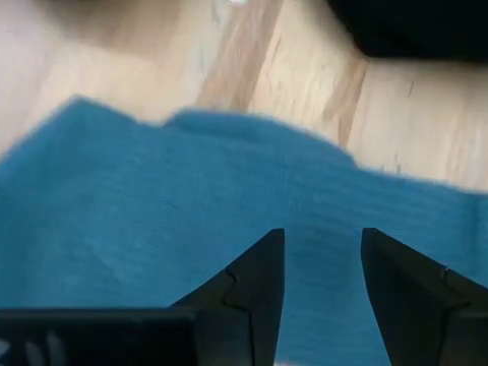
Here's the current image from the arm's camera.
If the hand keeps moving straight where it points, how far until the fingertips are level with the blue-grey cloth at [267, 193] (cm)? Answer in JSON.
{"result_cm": 2.9}

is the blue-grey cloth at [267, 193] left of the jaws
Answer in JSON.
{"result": true}

